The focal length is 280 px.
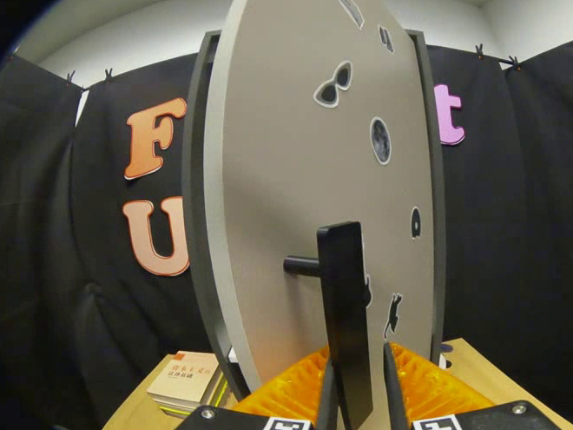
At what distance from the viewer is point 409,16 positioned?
84.3cm

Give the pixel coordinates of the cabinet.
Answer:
[196,208]

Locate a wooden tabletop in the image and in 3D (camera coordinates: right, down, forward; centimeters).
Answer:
[484, 378], at (44.9, 46.4, 45.3)

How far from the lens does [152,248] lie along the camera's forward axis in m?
0.85

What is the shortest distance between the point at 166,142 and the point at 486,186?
3.417 feet

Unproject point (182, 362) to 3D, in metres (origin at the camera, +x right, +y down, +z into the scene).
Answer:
(-0.313, 0.439, 0.642)

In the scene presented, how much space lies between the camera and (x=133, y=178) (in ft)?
2.77

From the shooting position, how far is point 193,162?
0.38 metres

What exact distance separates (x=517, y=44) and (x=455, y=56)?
0.39m

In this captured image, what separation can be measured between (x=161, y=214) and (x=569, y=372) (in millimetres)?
1512

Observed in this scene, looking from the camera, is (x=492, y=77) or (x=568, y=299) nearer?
(x=568, y=299)

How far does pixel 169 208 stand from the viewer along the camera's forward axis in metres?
0.83

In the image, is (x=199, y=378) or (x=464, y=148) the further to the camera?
(x=464, y=148)

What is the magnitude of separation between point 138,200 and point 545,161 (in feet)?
4.49

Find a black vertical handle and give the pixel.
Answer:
(345, 294)

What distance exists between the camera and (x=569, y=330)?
50.0 centimetres

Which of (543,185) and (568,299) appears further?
(543,185)

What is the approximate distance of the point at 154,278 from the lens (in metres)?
0.86

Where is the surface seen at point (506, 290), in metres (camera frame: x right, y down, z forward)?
(0.744, 0.304, 0.734)

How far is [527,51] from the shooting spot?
0.66 meters
